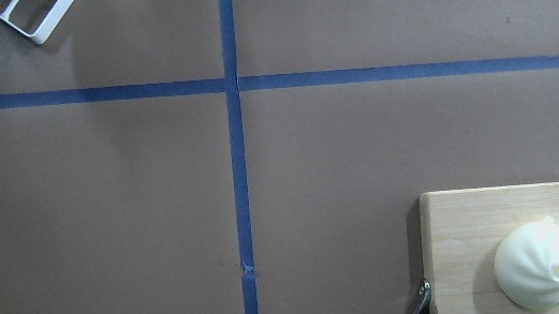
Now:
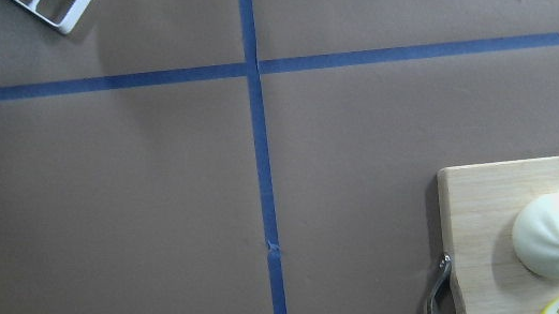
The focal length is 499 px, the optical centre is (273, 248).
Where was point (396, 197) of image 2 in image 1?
[376, 221]
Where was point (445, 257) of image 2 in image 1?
[425, 284]
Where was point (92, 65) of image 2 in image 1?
[67, 77]
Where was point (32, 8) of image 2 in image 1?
[5, 17]
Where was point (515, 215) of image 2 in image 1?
[498, 244]
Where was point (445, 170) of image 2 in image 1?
[427, 195]
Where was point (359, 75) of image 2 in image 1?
[342, 94]
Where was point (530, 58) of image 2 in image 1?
[518, 81]
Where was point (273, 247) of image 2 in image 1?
[248, 269]
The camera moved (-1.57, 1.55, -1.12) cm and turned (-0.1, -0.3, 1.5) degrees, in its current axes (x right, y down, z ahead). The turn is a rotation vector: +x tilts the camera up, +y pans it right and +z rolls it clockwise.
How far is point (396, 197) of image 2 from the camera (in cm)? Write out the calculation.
In image 1: (376, 221)
Lens distortion: small
Corrected for the turn = (376, 221) rotated by (0.1, 0.3, -1.5) degrees = (378, 217)
Disparity in y = 217 - 197 = 20 px
Pixels from centre = 217 - 248 = -31 px
Depth = (focal length * move down - pixels from centre * move ahead) / disparity = (499 * 1.55 - (-31) * (-1.12)) / 20 = (773.45 - 34.72) / 20 = 738.73 / 20 = 36.9 cm
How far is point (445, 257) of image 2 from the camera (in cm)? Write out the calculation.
In image 1: (425, 284)
Lens distortion: small
Corrected for the turn = (425, 284) rotated by (0.1, 0.3, -1.5) degrees = (429, 279)
Disparity in y = 279 - 257 = 22 px
Pixels from centre = 279 - 248 = 31 px
Depth = (focal length * move down - pixels from centre * move ahead) / disparity = (499 * 1.55 - 31 * (-1.12)) / 22 = (773.45 - (-34.72)) / 22 = 808.17 / 22 = 36.7 cm
